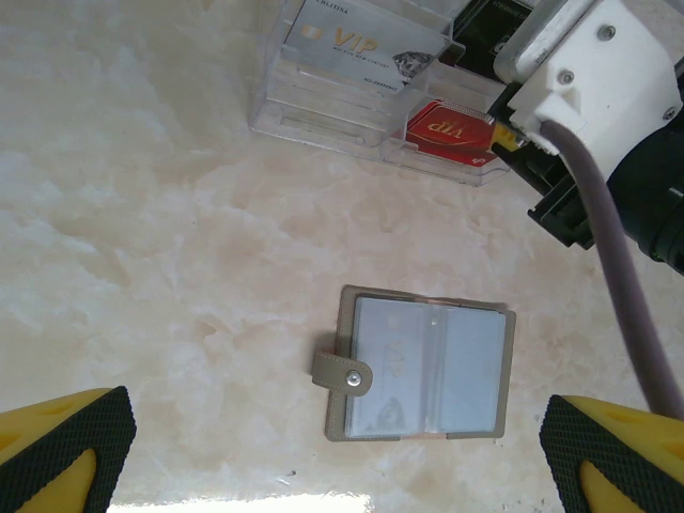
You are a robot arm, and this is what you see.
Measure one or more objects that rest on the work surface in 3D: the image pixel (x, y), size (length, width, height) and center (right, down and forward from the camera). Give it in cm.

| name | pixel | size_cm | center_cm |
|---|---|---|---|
| gray card holder wallet | [402, 364] | [17.6, 10.5, 2.5] | [6.5, 8.1, 30.7] |

